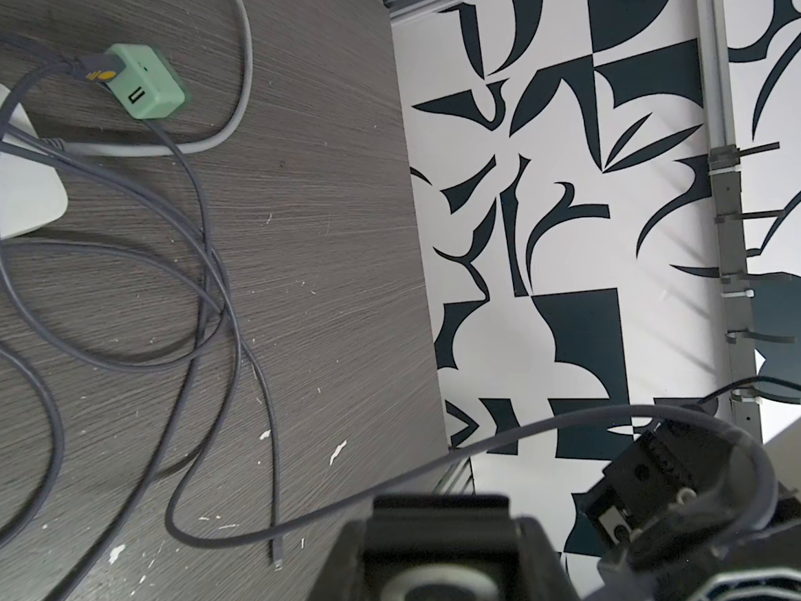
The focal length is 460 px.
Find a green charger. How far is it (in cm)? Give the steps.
Location: (147, 86)
Edge pixels: (118, 99), (166, 61)
Apparent span = √((166 - 118)² + (99 - 61)²) = 61 px
Real span ≈ 4.2 cm
Distance from the camera = focal length × real span / apparent span = 460 × 4.2 / 61 = 31.7 cm
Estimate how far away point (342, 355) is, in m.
0.545
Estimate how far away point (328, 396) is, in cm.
51.1
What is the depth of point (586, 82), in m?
0.695
